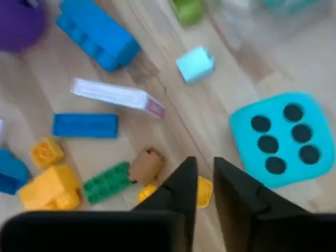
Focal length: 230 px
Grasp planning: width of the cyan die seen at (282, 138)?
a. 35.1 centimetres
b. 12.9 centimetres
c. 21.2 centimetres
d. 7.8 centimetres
d
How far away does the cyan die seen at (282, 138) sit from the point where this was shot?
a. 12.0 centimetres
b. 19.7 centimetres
b
